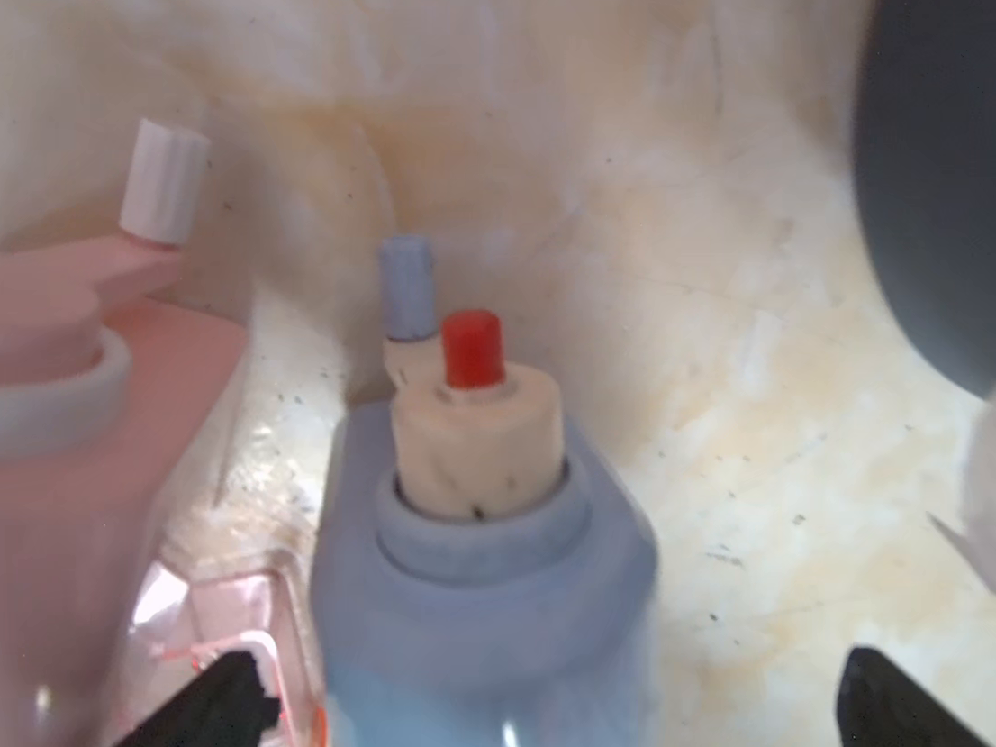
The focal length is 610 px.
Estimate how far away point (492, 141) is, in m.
0.14
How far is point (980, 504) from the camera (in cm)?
10.1
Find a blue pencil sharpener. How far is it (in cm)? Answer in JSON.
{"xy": [476, 648], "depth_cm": 7.8}
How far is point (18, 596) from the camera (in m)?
0.07
